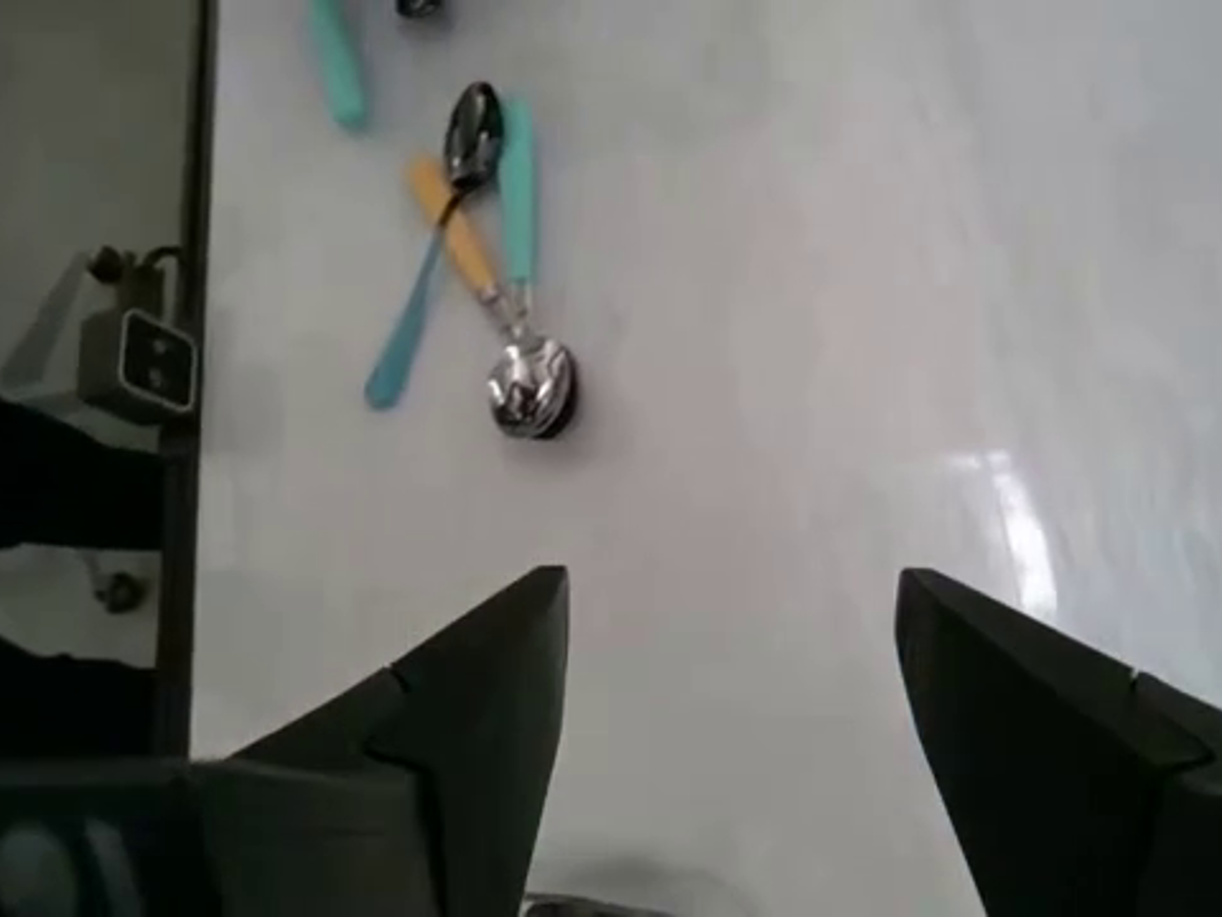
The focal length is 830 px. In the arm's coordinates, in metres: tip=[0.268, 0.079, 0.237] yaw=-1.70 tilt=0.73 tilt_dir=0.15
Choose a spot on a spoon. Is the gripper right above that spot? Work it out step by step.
Spoon: at (477, 113)
Going straight down, the gripper lands at: (829, 703)
Offset right in the image ≈ -0.154 m
Offset up in the image ≈ 0.287 m
Image right, in the arm's axes = (cos(yaw), sin(yaw)) = (cos(-1.70), sin(-1.70)) = (-0.129, -0.992)
Image up, in the arm's axes = (-sin(yaw), cos(yaw)) = (0.992, -0.129)
Move = offset right × image right + offset up × image up = -0.154 × (-0.129, -0.992) + 0.287 × (0.992, -0.129) = (0.305, 0.116) m
Target = tip + move = (0.268, 0.079) + (0.305, 0.116) = (0.573, 0.195) m
Distance to move = √(0.305² + 0.116²) = 0.326 m
Lined up (within 0.02 m)? 0.326 ≥ 0.02, so no
